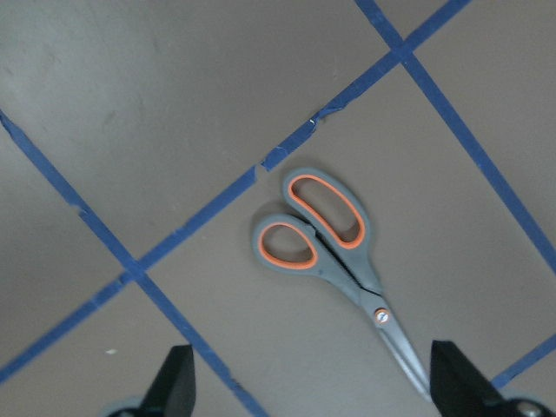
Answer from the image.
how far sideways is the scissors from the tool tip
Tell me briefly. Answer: It comes to 3.0 cm to the right.
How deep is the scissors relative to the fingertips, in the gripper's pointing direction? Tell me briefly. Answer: 12.6 cm forward.
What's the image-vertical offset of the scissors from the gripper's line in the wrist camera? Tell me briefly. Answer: 0.7 cm up.
